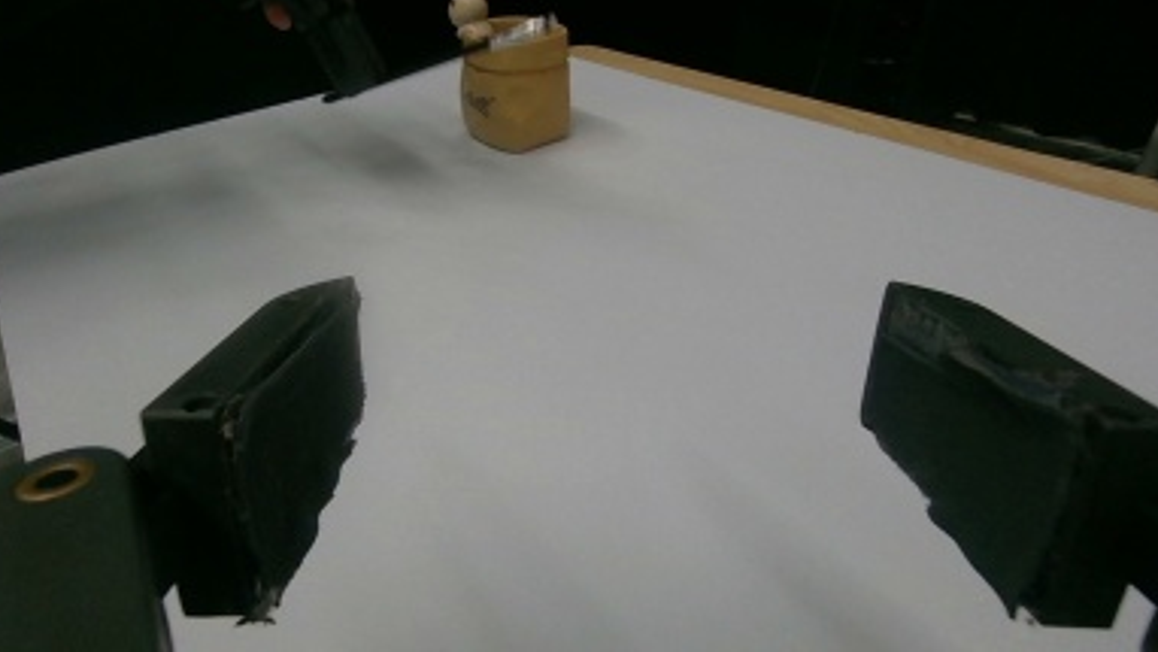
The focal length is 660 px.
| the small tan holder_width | 75 mm. |
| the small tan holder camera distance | 437 mm. |
